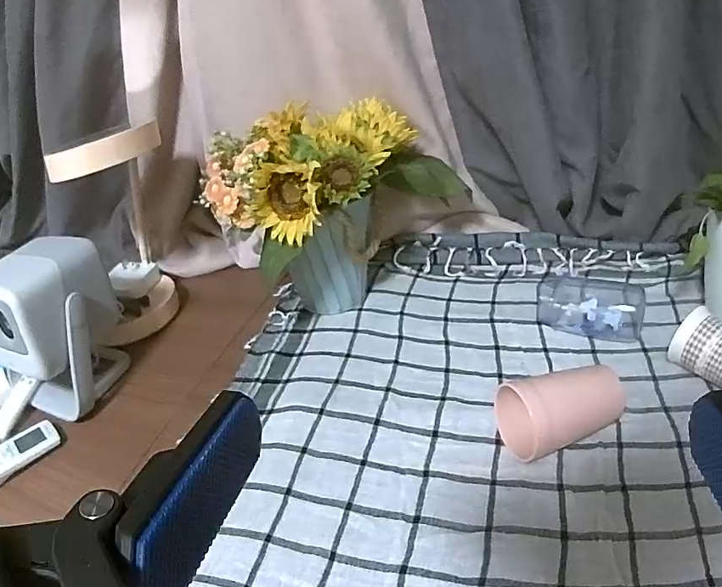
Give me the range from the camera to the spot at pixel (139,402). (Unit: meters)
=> Estimated at 0.59 meters.
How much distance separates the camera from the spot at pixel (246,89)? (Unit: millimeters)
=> The spot at pixel (246,89) sits about 696 millimeters away.
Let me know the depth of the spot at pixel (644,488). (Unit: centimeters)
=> It's 37 centimeters away.
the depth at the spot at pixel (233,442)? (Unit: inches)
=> Somewhere near 4 inches.
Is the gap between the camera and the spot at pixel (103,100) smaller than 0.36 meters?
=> Nope
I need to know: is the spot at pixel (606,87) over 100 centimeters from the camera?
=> Nope
